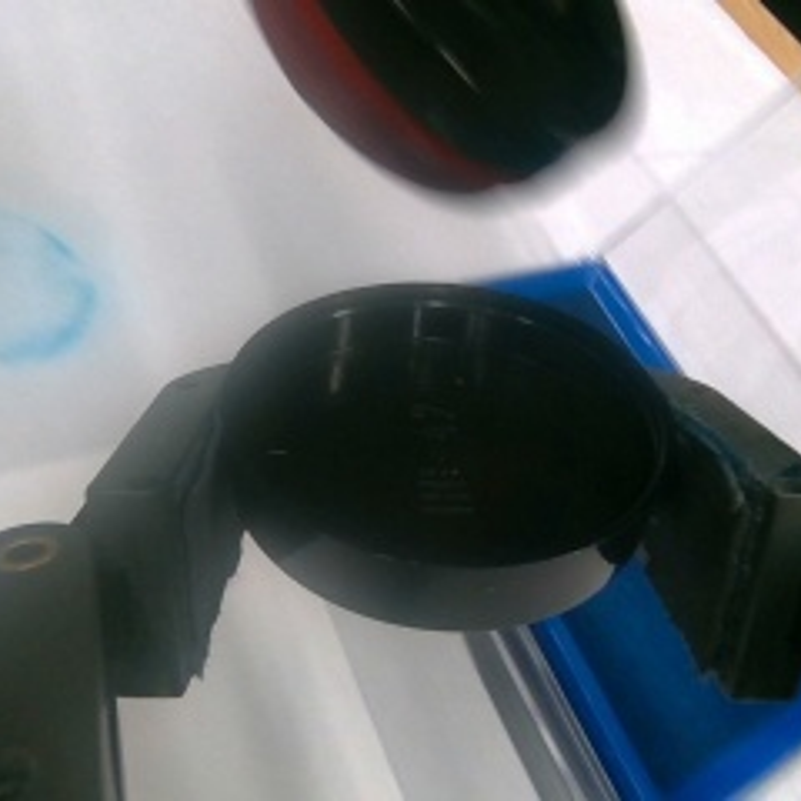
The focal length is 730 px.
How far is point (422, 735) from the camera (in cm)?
14.7
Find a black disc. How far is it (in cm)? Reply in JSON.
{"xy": [442, 452], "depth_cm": 8.9}
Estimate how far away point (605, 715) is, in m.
0.145
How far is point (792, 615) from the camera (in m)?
0.069
